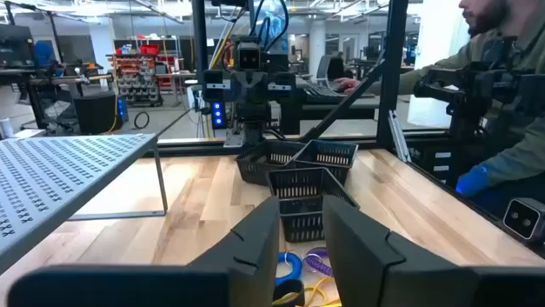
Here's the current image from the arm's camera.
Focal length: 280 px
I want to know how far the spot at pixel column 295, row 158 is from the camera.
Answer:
Roughly 59.1 cm.
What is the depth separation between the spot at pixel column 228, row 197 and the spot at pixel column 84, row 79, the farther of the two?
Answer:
Roughly 364.5 cm.
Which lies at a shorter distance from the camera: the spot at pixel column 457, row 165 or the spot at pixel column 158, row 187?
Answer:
The spot at pixel column 158, row 187.
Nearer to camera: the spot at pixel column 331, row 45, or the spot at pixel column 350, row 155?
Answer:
The spot at pixel column 350, row 155.
